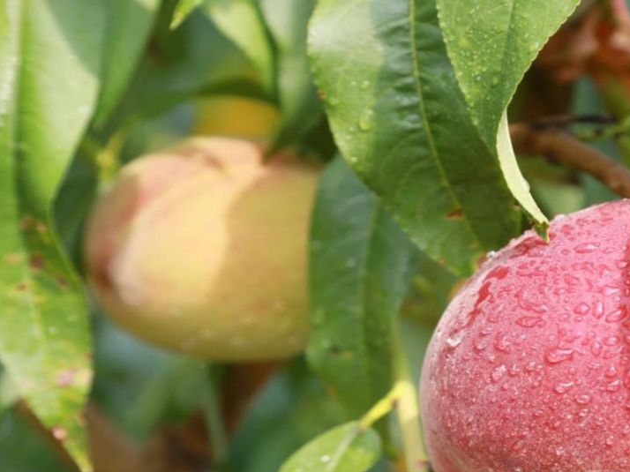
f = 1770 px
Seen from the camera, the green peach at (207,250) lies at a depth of 48 centimeters.
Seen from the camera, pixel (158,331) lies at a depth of 49 centimeters.
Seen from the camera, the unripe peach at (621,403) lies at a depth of 34 centimeters.
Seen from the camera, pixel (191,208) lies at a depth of 48 centimeters.
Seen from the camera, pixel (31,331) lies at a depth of 42 centimeters.
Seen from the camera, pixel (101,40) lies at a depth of 43 centimeters.
